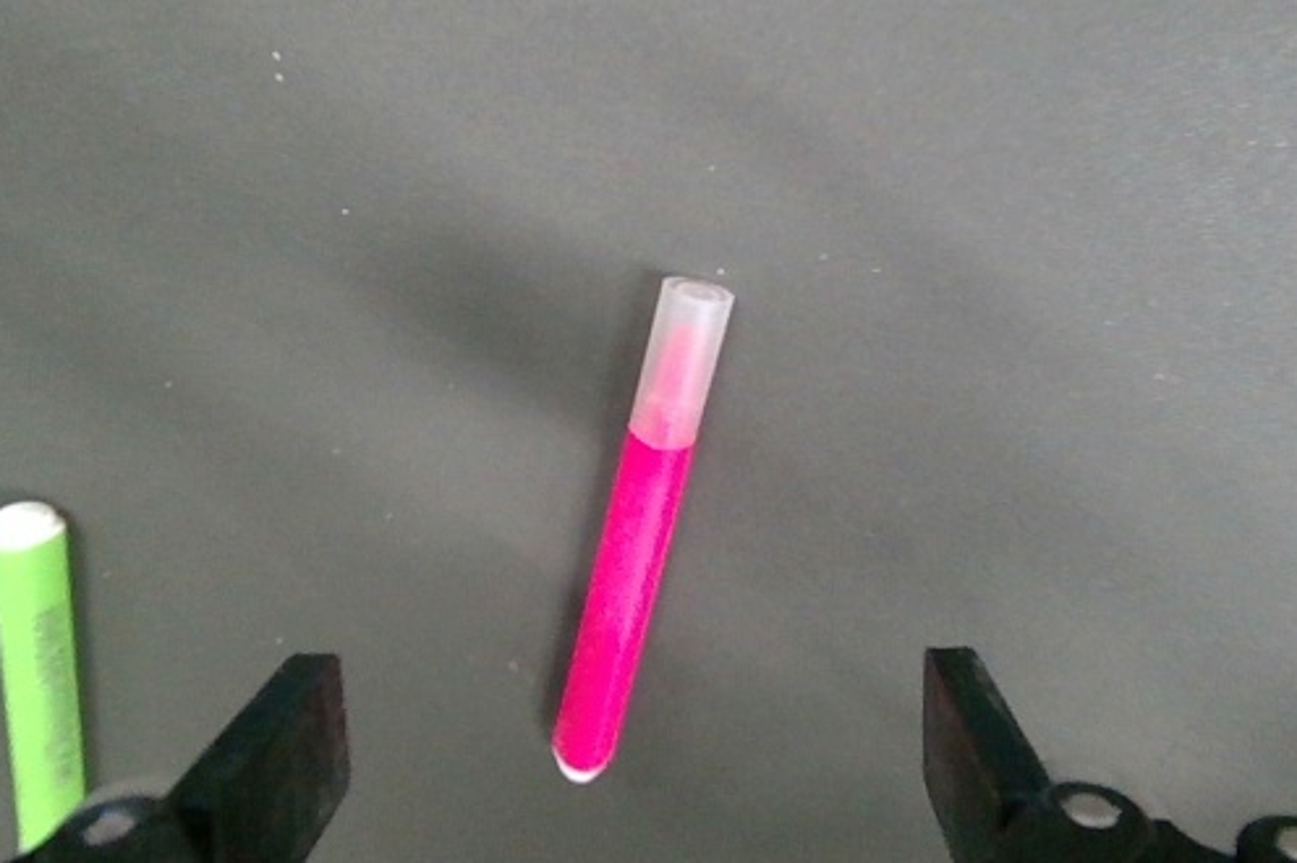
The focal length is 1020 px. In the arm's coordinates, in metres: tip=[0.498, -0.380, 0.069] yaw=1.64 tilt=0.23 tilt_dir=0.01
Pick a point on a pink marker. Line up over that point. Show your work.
Pink marker: at (636, 534)
Where the gripper would land: (658, 527)
Offset right in the picture ≈ -0.005 m
Offset up in the picture ≈ -0.002 m
Picture right, in the arm's axes = (cos(yaw), sin(yaw)) = (cos(1.64), sin(1.64)) = (-0.069, 0.998)
Picture up, in the arm's axes = (-sin(yaw), cos(yaw)) = (-0.998, -0.069)
Move = offset right × picture right + offset up × picture up = -0.005 × (-0.069, 0.998) + (-0.002) × (-0.998, -0.069) = (0.002, -0.005) m
New position = tip + move = (0.498, -0.380) + (0.002, -0.005) = (0.500, -0.385) m
Distance to move = √(0.002² + (-0.005)²) = 0.005 m
Already lined up (within 0.02 m)? 0.005 < 0.02, so yes
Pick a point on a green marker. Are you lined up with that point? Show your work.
Green marker: at (37, 668)
Where the gripper would land: (658, 527)
Offset right in the picture ≈ -0.150 m
Offset up in the picture ≈ -0.038 m
Picture right, in the arm's axes = (cos(yaw), sin(yaw)) = (cos(1.64), sin(1.64)) = (-0.069, 0.998)
Picture up, in the arm's axes = (-sin(yaw), cos(yaw)) = (-0.998, -0.069)
Move = offset right × picture right + offset up × picture up = -0.150 × (-0.069, 0.998) + (-0.038) × (-0.998, -0.069) = (0.048, -0.147) m
New position = tip + move = (0.498, -0.380) + (0.048, -0.147) = (0.546, -0.527) m
Distance to move = √(0.048² + (-0.147)²) = 0.155 m
Lined up (within 0.02 m)? 0.155 ≥ 0.02, so no
